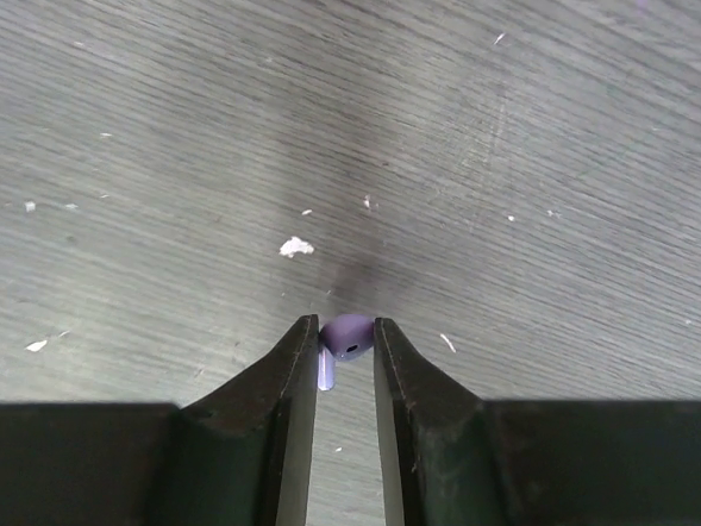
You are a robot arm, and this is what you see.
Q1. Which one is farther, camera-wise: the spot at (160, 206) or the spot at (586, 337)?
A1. The spot at (586, 337) is further away.

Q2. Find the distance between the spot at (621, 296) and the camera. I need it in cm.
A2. The depth is 15.6 centimeters.

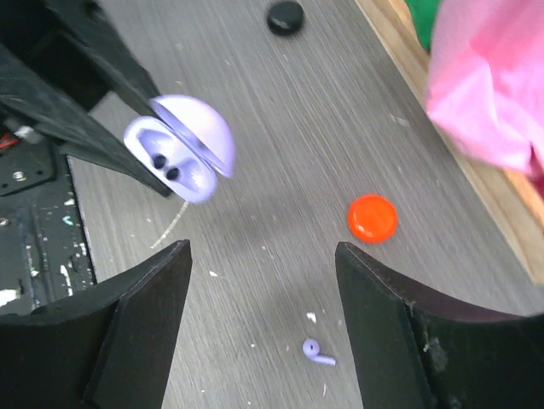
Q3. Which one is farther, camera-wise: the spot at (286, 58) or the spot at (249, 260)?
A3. The spot at (286, 58) is further away.

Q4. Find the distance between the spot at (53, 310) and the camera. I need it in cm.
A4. The depth is 7.2 centimeters.

